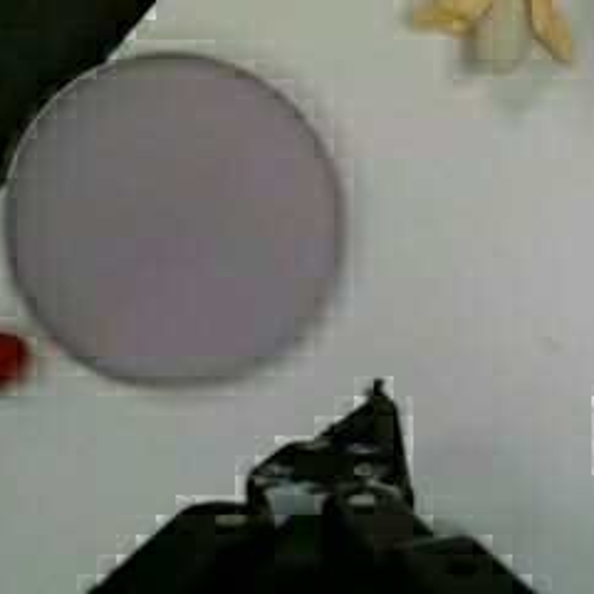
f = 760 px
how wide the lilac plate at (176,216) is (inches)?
Just about 8.2 in.
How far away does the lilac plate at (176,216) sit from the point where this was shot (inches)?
Estimated at 18.7 in.
